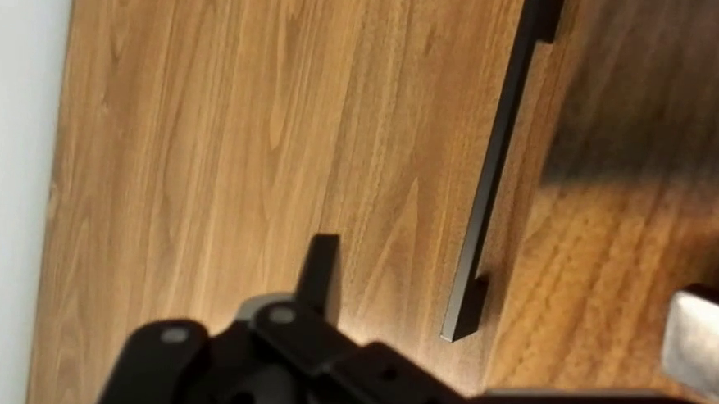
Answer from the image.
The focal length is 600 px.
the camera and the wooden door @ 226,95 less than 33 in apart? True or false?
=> true
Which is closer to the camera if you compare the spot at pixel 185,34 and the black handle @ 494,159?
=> black handle @ 494,159
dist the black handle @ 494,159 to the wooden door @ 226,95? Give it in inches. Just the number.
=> 10.6
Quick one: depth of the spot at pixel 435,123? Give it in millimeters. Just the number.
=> 399
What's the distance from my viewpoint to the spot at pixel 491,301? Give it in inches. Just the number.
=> 15.1
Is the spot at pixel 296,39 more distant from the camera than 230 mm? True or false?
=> true
